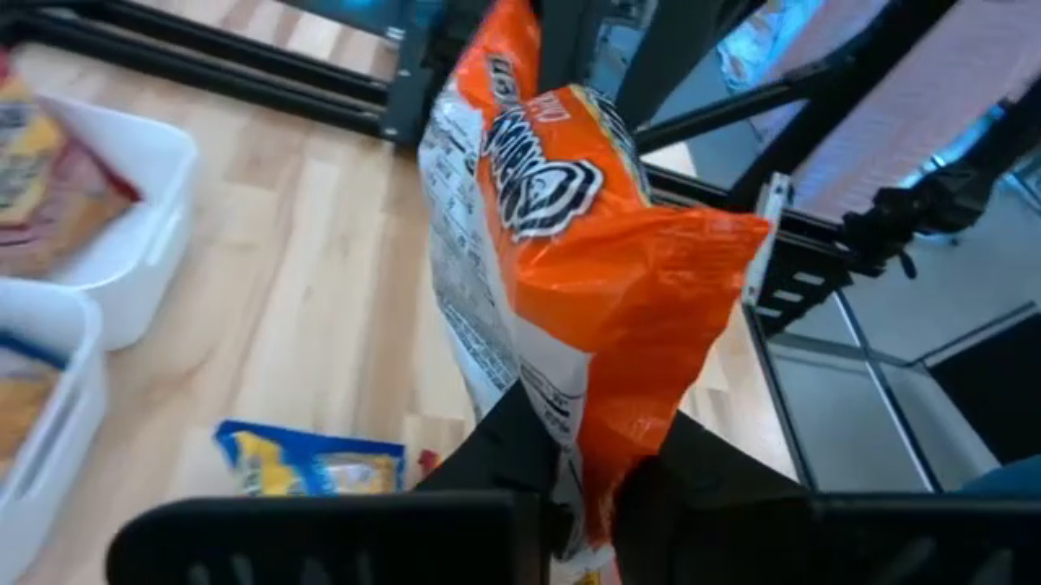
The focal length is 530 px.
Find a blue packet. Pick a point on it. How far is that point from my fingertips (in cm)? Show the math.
Where the fingertips would meet: pixel (574, 390), depth ≈ 11.0 cm
Blue packet: pixel (290, 462), depth ≈ 28.9 cm
Ahead = object depth − fingertip depth = 28.9 − 11.0 = 17.9 cm
Right of the fingertips ≈ -14.0 cm
Down from the fingertips ≈ 7.2 cm
Distance = √(ahead² + right² + down²) = √(17.9² + (-14.0)² + 7.2²) = 23.8 cm
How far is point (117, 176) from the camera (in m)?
0.369
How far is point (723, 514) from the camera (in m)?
0.049
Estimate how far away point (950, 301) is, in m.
2.647
